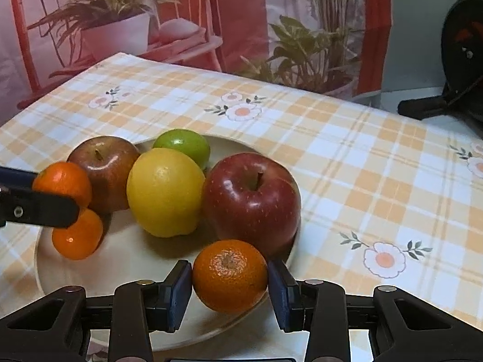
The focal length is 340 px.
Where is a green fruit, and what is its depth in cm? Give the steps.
Location: (191, 144)
Edge pixels: (162, 134), (209, 155)
Span in the image = √((209 − 162)² + (155 − 134)²) = 51 px
Actual span ≈ 4.2 cm
Depth = focal length × actual span / span in the image = 340 × 4.2 / 51 = 28.0 cm
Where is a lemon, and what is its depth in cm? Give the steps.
Location: (164, 186)
Edge pixels: (158, 237), (169, 148)
Span in the image = √((169 − 158)² + (237 − 148)²) = 90 px
Actual span ≈ 6.0 cm
Depth = focal length × actual span / span in the image = 340 × 6.0 / 90 = 22.7 cm
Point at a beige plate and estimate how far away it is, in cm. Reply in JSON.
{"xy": [129, 255], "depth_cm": 23.6}
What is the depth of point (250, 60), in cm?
74.2
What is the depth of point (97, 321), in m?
0.09
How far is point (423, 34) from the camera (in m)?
1.10
